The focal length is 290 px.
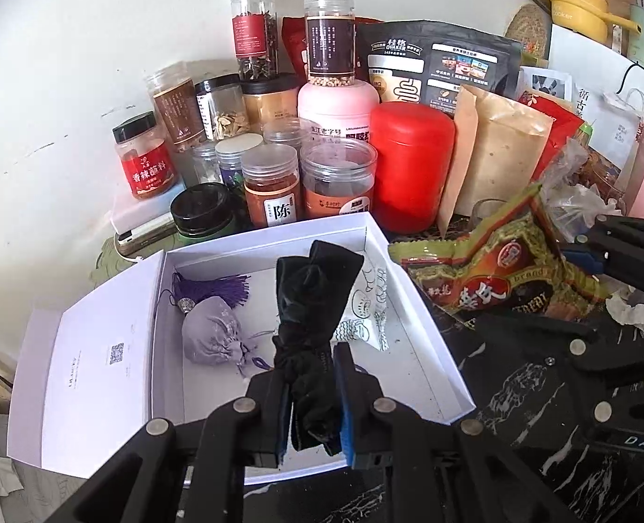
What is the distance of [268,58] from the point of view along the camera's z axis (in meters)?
0.309

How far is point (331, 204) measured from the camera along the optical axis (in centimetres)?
30.6

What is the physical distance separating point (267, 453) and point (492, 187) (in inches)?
15.40

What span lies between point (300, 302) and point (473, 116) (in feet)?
0.898

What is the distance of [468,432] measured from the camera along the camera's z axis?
6.2 cm

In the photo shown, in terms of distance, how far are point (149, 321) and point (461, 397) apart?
0.254 m

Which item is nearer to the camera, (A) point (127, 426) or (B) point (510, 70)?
(A) point (127, 426)

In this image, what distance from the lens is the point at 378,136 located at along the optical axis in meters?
0.297

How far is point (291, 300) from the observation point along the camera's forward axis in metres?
0.102

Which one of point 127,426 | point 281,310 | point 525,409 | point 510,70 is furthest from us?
point 510,70

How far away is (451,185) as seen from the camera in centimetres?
32.5

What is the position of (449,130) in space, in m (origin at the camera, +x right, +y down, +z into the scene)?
(0.144, -0.148, 0.277)

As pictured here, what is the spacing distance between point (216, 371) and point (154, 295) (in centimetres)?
9.0

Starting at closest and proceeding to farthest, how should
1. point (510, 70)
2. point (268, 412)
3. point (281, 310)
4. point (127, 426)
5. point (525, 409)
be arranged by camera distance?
1. point (268, 412)
2. point (281, 310)
3. point (127, 426)
4. point (525, 409)
5. point (510, 70)

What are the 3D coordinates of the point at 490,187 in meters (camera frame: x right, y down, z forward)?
(0.226, -0.101, 0.329)

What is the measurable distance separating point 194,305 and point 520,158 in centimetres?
42.0

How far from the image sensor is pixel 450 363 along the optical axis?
7.33 inches

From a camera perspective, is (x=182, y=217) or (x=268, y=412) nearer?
(x=268, y=412)

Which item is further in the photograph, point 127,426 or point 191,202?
point 191,202

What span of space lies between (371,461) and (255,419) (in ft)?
0.116

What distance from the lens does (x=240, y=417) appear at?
0.229 ft

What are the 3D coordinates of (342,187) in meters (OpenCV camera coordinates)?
(0.022, -0.077, 0.293)

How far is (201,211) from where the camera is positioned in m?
0.285
